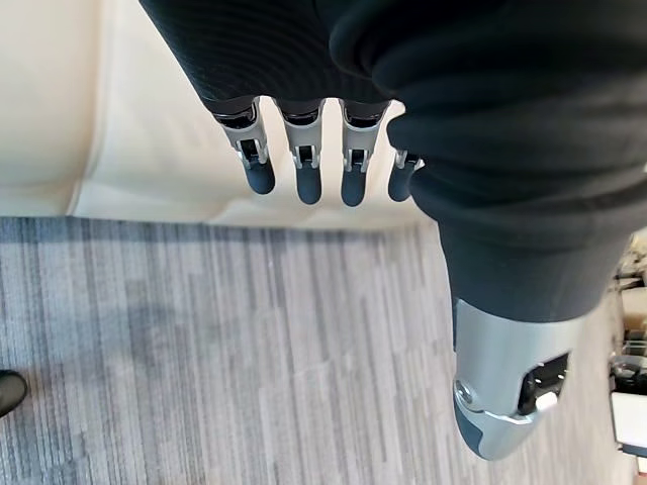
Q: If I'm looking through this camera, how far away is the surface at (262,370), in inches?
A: Around 28.9in.
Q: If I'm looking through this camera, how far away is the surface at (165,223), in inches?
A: Around 24.6in.
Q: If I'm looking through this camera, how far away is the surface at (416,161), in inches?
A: Around 5.4in.
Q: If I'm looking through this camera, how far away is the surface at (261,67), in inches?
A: Around 3.1in.
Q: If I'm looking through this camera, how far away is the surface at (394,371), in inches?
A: Around 42.1in.
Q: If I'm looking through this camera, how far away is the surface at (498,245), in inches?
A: Around 2.4in.
